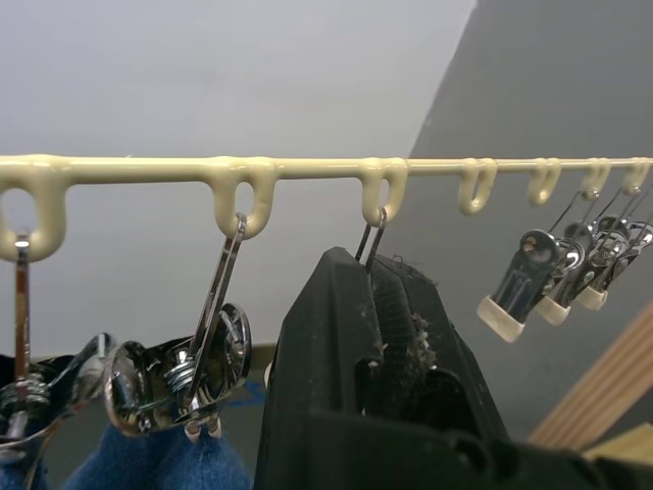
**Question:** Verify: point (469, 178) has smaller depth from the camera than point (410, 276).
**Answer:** No.

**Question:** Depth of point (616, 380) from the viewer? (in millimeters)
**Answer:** About 456 mm.

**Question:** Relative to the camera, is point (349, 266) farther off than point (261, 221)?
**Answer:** No.

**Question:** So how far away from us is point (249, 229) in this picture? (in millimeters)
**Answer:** About 102 mm.

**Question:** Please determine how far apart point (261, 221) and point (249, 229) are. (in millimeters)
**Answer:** About 4 mm.

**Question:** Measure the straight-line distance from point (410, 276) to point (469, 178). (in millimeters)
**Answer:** About 64 mm.

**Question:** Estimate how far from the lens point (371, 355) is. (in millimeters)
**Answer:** About 64 mm.

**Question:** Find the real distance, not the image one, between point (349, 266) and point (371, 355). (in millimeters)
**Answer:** About 22 mm.

